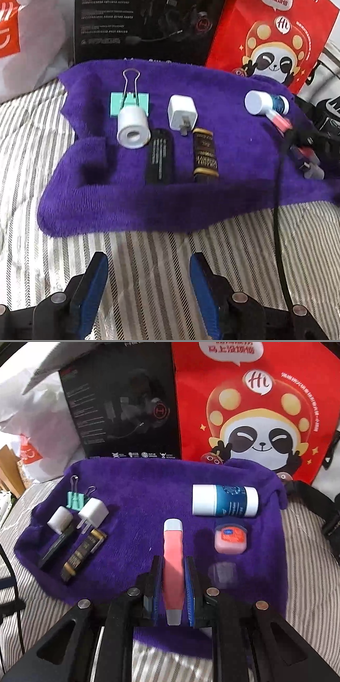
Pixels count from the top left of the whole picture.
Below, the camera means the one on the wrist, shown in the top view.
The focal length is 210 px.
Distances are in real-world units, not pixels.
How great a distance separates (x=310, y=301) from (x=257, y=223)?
99mm

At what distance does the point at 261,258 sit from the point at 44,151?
0.742 ft

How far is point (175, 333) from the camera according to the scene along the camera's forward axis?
0.358ft

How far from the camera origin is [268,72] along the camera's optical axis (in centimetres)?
32.9

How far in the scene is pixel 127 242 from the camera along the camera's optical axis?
0.471 feet

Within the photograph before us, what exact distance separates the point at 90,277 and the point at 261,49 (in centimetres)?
38.5

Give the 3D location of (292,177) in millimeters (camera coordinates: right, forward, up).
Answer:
(152, 230, -4)

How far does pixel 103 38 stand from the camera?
24.8cm

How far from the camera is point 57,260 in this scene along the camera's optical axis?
0.122 metres

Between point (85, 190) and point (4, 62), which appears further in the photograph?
point (4, 62)

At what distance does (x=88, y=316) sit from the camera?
65 mm

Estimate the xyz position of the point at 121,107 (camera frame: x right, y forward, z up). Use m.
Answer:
(-0.051, 0.215, 0.068)

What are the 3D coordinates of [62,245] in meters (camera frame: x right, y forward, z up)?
(-0.077, 0.130, -0.053)

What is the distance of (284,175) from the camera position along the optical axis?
0.745 feet

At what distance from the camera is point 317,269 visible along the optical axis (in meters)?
0.163

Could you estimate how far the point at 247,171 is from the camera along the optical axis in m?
0.214

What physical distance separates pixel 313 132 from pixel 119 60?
244mm

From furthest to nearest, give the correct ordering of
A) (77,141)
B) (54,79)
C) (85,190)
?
1. (54,79)
2. (77,141)
3. (85,190)

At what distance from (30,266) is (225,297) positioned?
131mm

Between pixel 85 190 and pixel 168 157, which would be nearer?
pixel 85 190

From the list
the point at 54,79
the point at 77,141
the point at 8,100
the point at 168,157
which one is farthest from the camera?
the point at 54,79

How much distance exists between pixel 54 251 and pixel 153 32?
30.1cm

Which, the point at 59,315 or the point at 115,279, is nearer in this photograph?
the point at 59,315
